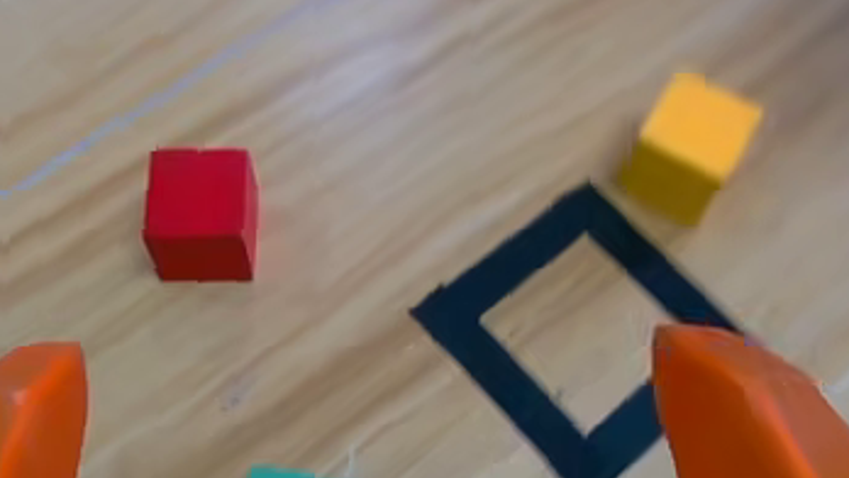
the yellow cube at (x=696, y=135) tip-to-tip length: 5.3 cm
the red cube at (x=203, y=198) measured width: 4.4 cm
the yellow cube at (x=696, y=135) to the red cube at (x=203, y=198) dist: 19.7 cm
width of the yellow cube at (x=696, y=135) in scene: 3.7 cm
